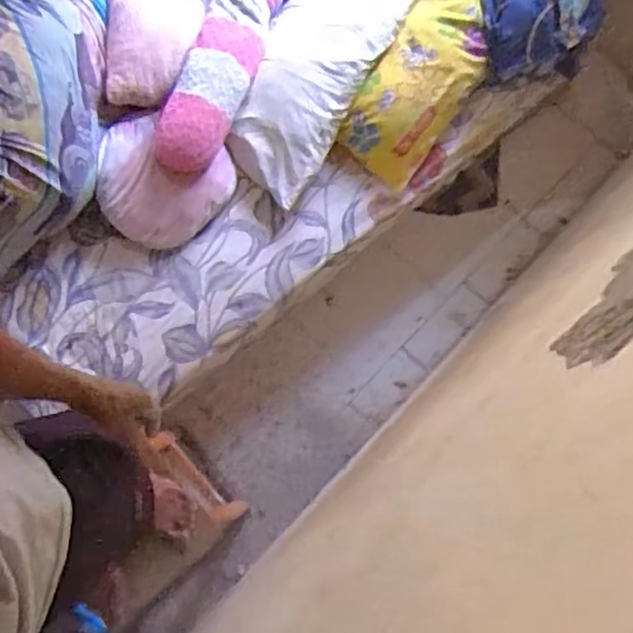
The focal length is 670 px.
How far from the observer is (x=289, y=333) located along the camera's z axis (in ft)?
6.872

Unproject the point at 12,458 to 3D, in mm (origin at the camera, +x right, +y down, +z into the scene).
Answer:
(-252, 117, 534)

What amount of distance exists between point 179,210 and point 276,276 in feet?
1.053

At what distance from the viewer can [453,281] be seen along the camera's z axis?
241.0 cm

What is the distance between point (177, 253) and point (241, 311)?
9.42 inches

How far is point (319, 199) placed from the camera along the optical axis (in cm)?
189.7

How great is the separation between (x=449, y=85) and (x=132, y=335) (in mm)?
1107

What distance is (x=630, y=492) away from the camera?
19.60 inches

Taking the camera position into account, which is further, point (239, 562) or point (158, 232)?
point (239, 562)

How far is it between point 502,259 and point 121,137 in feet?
4.342

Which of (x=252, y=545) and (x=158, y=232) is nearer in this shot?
(x=158, y=232)

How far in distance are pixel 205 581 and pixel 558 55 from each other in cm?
181.2

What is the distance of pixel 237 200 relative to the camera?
1.923 m

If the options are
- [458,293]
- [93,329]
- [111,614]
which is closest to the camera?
[111,614]

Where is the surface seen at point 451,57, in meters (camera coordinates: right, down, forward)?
(0.372, -0.720, 1.893)

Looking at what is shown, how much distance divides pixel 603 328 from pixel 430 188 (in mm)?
1162

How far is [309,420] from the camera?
2103 millimetres

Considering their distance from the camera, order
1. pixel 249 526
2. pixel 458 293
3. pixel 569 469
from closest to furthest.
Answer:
pixel 569 469
pixel 249 526
pixel 458 293

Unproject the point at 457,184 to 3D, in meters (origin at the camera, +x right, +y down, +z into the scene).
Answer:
(0.460, -0.435, 2.248)

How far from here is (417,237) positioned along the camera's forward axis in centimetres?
231.7

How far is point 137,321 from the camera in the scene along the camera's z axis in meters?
1.790

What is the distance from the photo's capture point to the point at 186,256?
1.855m
